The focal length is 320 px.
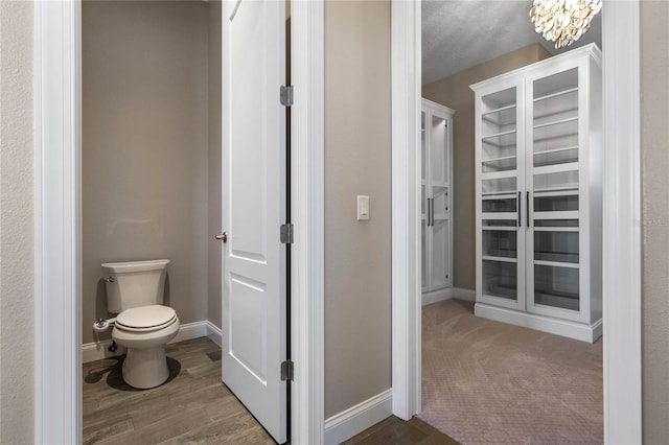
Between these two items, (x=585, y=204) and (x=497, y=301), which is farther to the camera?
(x=497, y=301)

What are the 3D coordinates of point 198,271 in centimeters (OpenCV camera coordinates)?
(-117, 42, 279)

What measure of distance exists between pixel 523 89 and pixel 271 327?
126 inches

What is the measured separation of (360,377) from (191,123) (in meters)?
2.38

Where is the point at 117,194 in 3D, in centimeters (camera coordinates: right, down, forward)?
(-162, -21, 241)

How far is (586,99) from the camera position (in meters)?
2.74

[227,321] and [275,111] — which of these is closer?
[275,111]

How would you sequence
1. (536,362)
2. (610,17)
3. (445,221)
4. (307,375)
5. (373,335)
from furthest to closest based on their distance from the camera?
(445,221) → (536,362) → (373,335) → (307,375) → (610,17)

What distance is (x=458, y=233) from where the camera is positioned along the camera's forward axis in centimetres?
418

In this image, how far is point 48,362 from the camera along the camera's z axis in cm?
85

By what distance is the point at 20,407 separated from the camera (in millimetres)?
821

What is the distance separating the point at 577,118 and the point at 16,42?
140 inches

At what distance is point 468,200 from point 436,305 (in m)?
1.38

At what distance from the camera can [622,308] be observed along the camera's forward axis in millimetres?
866

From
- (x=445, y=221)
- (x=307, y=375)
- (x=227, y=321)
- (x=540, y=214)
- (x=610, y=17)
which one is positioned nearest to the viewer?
(x=610, y=17)

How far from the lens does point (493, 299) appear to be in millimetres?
3367

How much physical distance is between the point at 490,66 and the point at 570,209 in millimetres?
1994

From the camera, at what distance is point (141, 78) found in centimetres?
250

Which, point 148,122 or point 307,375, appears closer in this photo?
point 307,375

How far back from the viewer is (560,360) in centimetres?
239

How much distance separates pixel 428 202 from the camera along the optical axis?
395cm

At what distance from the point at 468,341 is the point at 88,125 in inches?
134

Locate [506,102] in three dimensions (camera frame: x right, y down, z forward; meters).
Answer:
(1.75, -1.22, 3.29)
